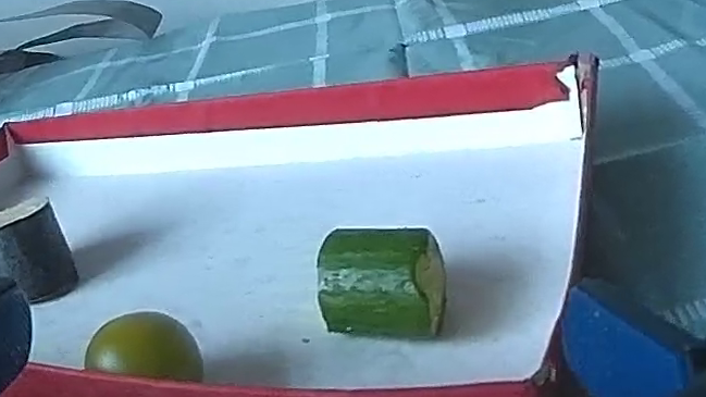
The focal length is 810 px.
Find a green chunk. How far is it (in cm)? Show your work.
Pixel: (382, 282)
Edge pixels: (318, 283), (445, 283)
Size in the image = 445 − 318 = 127 px
Actual size ≈ 3.8 cm
Distance = focal length × actual size ÷ size in the image = 810 × 3.8 ÷ 127 = 24.2 cm
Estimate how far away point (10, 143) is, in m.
0.448
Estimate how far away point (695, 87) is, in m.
0.359
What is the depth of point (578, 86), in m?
0.324
